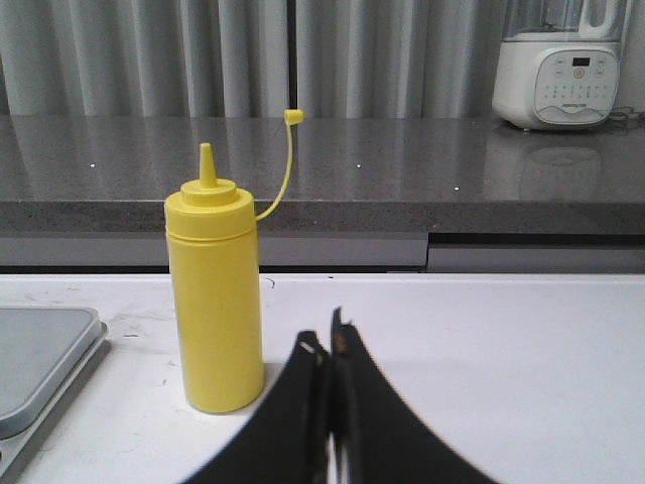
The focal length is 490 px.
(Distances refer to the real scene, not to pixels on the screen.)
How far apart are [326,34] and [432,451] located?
113.3 centimetres

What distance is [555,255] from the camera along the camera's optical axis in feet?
1.94

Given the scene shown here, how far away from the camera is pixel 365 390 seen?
0.08 metres

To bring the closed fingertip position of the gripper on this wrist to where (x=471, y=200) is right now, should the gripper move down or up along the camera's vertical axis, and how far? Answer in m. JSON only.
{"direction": "up", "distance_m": 0.066}

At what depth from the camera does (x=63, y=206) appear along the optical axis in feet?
1.86

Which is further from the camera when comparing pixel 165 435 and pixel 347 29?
pixel 347 29

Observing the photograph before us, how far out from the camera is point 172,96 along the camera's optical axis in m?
1.16

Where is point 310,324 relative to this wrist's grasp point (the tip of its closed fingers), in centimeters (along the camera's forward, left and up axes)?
(38.1, 1.2, -6.2)

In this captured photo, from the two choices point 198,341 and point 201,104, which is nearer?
point 198,341

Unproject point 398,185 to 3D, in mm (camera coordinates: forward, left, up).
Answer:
(624, -99, 57)

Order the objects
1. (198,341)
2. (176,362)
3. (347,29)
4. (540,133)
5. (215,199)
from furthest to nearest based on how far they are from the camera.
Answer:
(347,29)
(540,133)
(176,362)
(198,341)
(215,199)

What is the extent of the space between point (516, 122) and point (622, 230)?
0.45 metres

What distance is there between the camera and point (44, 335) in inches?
16.31

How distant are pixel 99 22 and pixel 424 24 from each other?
71.1cm

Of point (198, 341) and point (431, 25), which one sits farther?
point (431, 25)

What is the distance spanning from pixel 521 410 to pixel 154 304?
1.217 ft

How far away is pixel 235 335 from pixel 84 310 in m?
0.18

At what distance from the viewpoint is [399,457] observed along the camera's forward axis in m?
0.07

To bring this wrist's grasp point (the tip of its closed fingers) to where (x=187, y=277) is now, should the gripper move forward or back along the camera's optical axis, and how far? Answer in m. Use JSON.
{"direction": "forward", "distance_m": 0.221}

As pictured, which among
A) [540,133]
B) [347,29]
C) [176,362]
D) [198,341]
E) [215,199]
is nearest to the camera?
[215,199]

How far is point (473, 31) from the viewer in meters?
1.07

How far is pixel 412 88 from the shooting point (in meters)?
1.12

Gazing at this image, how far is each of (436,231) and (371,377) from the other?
50.0 centimetres

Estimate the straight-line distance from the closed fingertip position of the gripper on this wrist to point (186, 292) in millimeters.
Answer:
244

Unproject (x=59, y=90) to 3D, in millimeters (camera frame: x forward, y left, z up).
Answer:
(1162, 602, 325)

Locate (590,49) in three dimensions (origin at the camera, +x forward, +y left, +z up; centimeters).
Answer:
(86.2, -46.6, 31.1)

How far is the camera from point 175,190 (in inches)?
23.76
